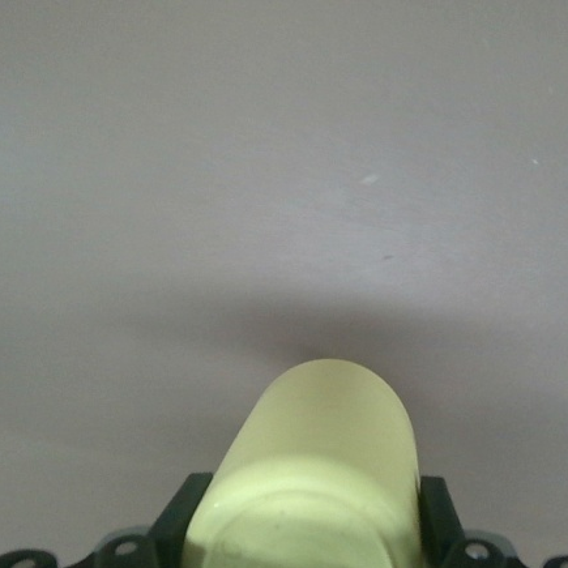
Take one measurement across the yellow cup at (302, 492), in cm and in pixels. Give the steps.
True size ≈ 5.5 cm
Endpoints: (206, 492), (417, 492)
Apparent size = 417 - 206 = 211 px
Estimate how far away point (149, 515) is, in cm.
29.1
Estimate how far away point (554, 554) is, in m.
0.29
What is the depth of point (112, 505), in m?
0.29
